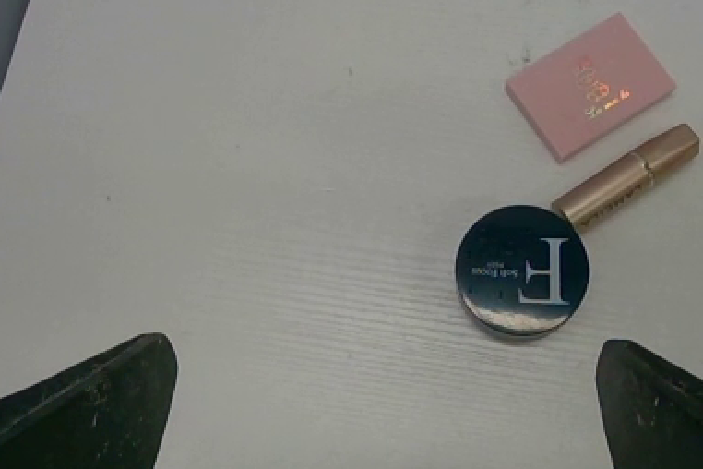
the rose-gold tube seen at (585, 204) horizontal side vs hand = Right
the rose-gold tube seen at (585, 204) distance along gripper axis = 17 centimetres
